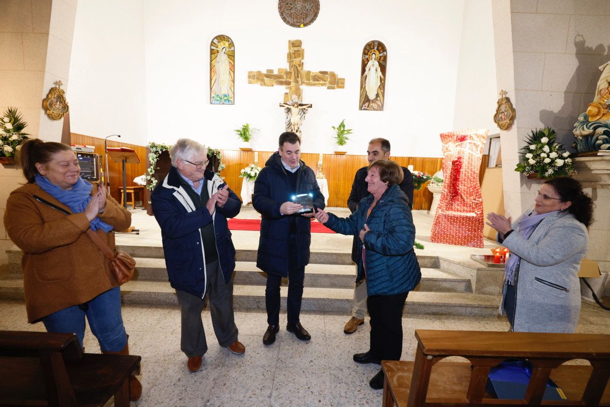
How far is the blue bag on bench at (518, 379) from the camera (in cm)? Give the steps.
Opposite edges: (486, 390), (563, 391)
Actual span ≈ 34.8 cm
Apparent span = √((563 − 486)² + (391 − 390)²) = 77 px
Focal length ≈ 280 px
Depth = focal length × actual span / apparent span = 280 × 34.8 / 77 = 126.5 cm
